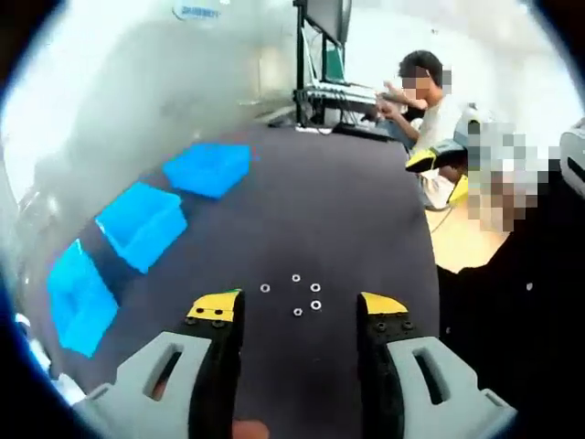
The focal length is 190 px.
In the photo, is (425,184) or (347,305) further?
(425,184)

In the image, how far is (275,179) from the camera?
36.4 centimetres

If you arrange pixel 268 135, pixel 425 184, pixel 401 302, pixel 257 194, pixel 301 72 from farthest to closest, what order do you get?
pixel 425 184, pixel 301 72, pixel 268 135, pixel 257 194, pixel 401 302

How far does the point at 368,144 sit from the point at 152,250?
0.589 m

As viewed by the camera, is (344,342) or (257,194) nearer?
(344,342)

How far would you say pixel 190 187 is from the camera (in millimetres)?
327

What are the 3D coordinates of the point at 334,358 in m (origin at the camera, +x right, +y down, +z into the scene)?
(0.032, 0.131, 0.135)

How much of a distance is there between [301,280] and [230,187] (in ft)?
0.739

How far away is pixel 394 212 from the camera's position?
0.291 meters

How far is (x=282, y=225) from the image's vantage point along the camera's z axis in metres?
0.269

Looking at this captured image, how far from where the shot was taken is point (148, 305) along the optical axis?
159 mm

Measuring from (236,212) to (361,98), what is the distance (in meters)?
0.618

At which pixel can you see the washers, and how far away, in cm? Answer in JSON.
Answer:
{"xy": [315, 287], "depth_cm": 19.6}

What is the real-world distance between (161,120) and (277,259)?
56.8cm

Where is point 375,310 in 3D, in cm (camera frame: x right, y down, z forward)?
(3.9, 5.0, 8.4)

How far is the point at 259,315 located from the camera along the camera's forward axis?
0.170 metres

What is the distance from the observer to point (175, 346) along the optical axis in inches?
1.99

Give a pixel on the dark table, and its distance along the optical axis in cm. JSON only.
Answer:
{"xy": [346, 211], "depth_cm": 29.3}

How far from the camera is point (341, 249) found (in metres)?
0.236
